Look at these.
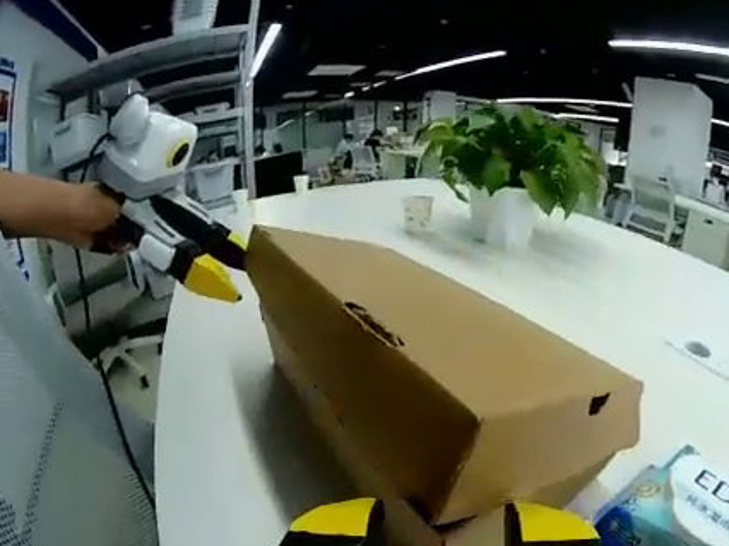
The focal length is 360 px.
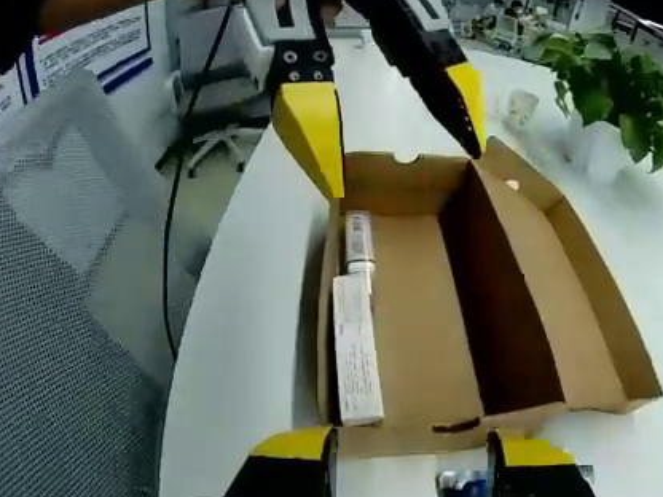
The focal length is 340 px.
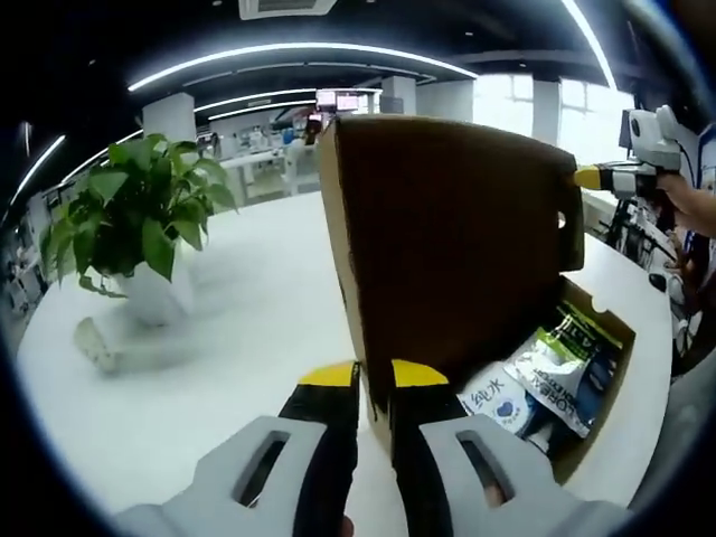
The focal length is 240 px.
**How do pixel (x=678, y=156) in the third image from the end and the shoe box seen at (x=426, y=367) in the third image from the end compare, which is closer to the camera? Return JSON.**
{"estimate": "shoe box seen at (x=426, y=367) in the third image from the end"}

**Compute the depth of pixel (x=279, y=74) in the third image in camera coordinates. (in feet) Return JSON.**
{"estimate_ft": 13.1}

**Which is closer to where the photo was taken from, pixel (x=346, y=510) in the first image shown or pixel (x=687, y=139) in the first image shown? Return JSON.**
{"estimate": "pixel (x=346, y=510) in the first image shown"}

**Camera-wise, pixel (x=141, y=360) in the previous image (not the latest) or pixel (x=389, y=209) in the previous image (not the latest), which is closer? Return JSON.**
{"estimate": "pixel (x=141, y=360) in the previous image (not the latest)"}

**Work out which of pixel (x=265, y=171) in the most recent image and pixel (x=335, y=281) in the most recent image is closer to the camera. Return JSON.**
{"estimate": "pixel (x=335, y=281) in the most recent image"}

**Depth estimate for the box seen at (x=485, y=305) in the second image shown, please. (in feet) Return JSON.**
{"estimate_ft": 0.9}

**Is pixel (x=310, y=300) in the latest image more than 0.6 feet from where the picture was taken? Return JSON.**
{"estimate": true}

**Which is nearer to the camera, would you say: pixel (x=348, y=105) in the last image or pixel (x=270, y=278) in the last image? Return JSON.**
{"estimate": "pixel (x=270, y=278) in the last image"}

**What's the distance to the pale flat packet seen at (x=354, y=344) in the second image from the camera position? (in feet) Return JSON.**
{"estimate_ft": 0.7}

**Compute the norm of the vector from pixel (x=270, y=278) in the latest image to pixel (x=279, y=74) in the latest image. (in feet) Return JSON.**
{"estimate_ft": 19.6}

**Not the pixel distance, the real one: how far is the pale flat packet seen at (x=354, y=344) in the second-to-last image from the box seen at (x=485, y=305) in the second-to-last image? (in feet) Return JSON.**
{"estimate_ft": 0.5}

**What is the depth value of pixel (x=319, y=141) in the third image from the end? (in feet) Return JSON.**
{"estimate_ft": 21.4}

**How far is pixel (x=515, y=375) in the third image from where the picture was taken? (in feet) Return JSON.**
{"estimate_ft": 0.5}

